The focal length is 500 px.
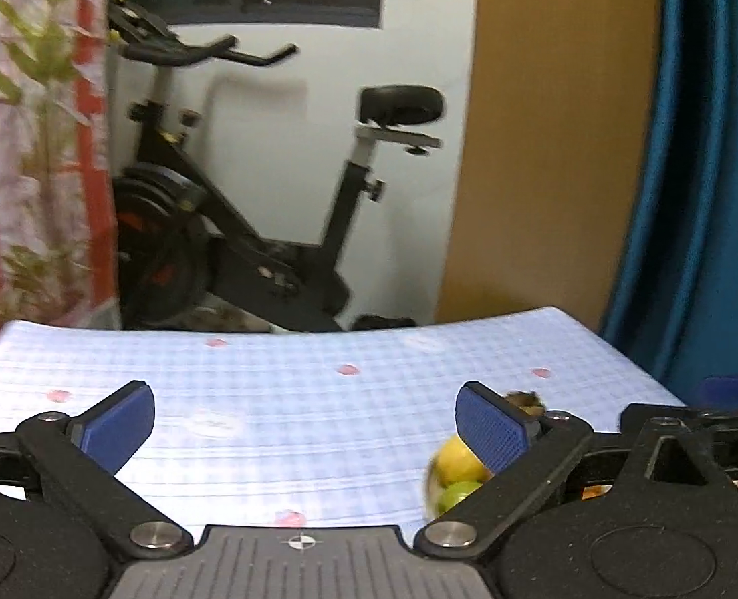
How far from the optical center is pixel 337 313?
4.439 ft

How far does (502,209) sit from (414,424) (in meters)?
0.439

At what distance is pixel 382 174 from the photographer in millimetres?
1439

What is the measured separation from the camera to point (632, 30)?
638 millimetres

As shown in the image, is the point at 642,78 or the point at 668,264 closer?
the point at 642,78

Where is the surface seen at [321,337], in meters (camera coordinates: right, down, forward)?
(-0.064, 0.051, 0.670)

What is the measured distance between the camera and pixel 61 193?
991 millimetres

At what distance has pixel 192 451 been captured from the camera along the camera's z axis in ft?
1.444

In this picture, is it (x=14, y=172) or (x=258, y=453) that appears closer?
(x=258, y=453)

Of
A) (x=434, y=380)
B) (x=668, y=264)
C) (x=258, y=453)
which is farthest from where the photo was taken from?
(x=668, y=264)

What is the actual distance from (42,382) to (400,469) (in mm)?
411

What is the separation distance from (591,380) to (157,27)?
4.412 feet

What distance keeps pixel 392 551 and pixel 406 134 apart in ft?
3.689

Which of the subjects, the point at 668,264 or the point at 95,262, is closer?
the point at 668,264

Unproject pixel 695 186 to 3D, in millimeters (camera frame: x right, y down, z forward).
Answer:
(543, -171, 677)

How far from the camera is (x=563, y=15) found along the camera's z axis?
654 millimetres

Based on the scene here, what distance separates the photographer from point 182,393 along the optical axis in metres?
0.518

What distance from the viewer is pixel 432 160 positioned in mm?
1407

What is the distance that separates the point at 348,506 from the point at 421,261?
117.2 centimetres

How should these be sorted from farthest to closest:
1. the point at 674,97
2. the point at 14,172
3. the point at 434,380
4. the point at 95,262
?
the point at 95,262 → the point at 14,172 → the point at 674,97 → the point at 434,380

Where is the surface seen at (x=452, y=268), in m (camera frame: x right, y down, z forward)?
(0.148, -0.053, 0.870)

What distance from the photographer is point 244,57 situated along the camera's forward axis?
4.192 ft

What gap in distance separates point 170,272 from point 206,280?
0.371ft
